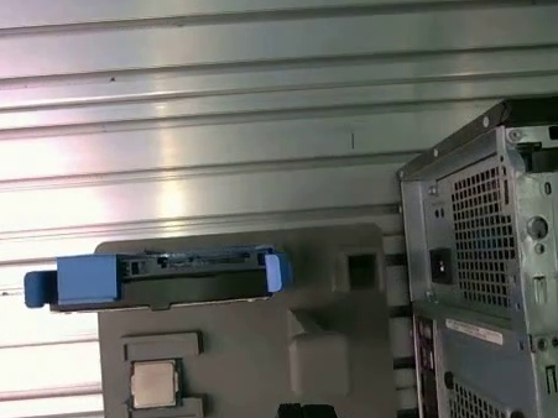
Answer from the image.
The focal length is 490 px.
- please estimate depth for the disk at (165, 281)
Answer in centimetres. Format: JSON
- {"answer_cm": 22}
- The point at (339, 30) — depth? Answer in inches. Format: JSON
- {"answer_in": 16}
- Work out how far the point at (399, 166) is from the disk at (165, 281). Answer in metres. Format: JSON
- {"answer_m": 0.23}
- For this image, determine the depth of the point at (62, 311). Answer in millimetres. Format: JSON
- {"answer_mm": 217}
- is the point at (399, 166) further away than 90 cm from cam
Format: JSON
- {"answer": false}
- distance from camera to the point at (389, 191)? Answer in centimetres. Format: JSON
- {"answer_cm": 39}
